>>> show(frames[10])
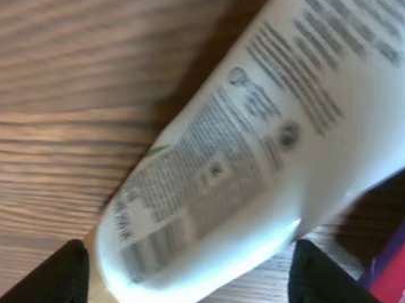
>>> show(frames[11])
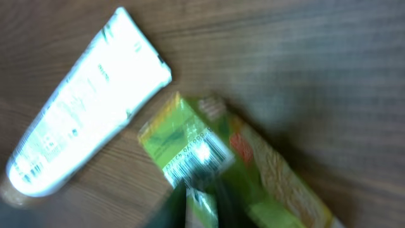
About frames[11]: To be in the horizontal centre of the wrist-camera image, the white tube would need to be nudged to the right.
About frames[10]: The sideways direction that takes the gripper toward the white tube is right.
